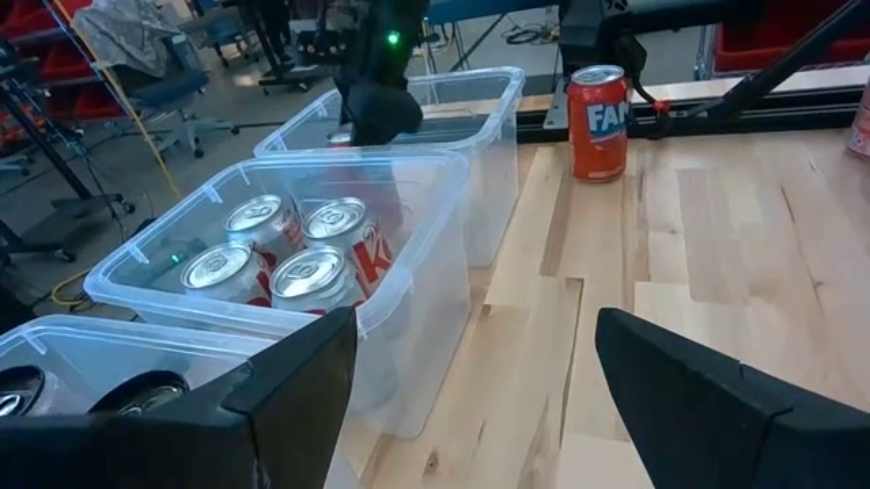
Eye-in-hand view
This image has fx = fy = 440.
1. From the jaws, how far left or right is the silver soda can at (343,226)? Measure in mm.
left: 85
